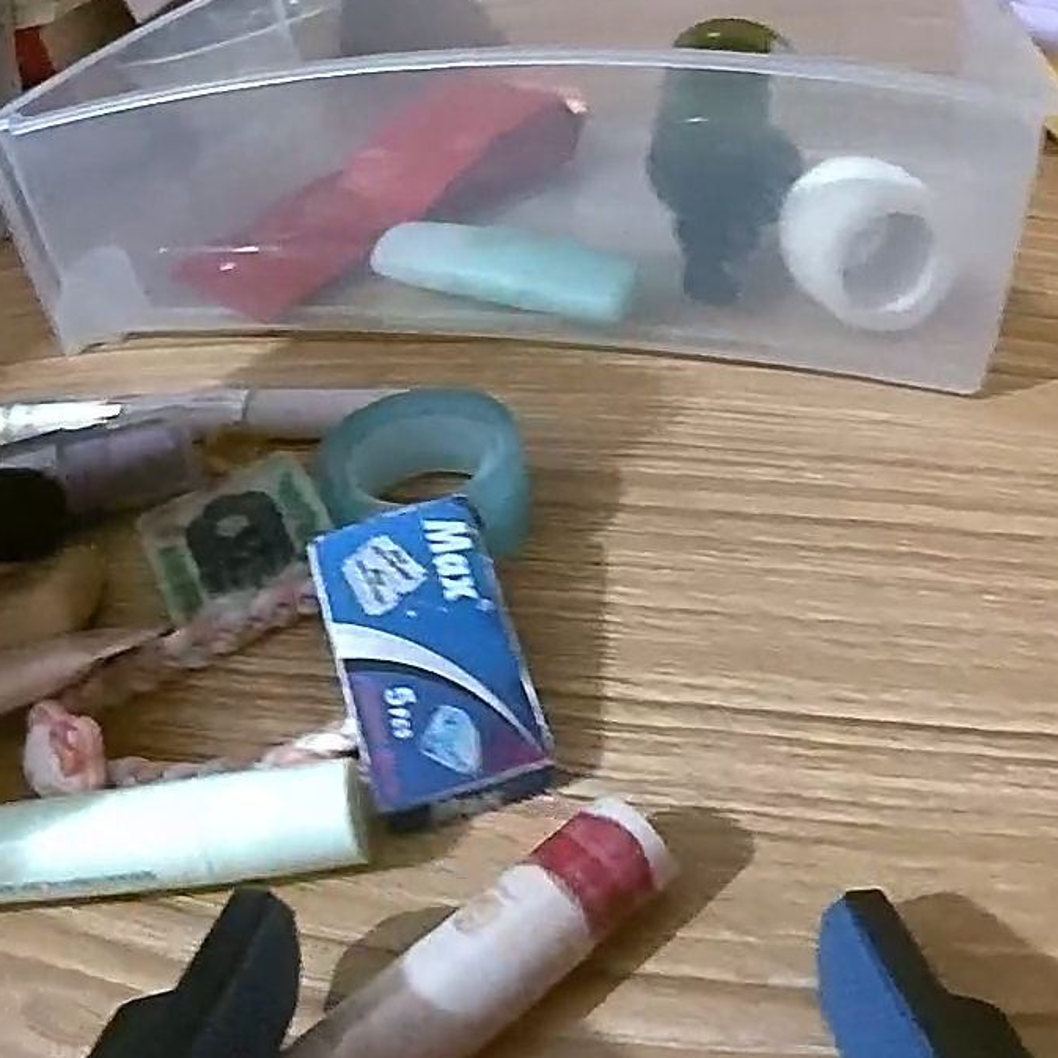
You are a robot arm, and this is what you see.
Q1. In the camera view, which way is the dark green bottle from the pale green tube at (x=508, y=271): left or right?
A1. right

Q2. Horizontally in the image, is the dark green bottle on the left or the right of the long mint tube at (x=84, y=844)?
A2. right

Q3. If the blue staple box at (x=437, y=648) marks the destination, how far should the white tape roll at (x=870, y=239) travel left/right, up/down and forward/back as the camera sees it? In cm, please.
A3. left: 8.1 cm / down: 8.3 cm / back: 2.9 cm

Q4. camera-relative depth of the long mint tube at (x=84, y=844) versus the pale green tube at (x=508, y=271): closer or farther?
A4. closer

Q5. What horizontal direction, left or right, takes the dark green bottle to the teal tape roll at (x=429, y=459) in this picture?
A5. left

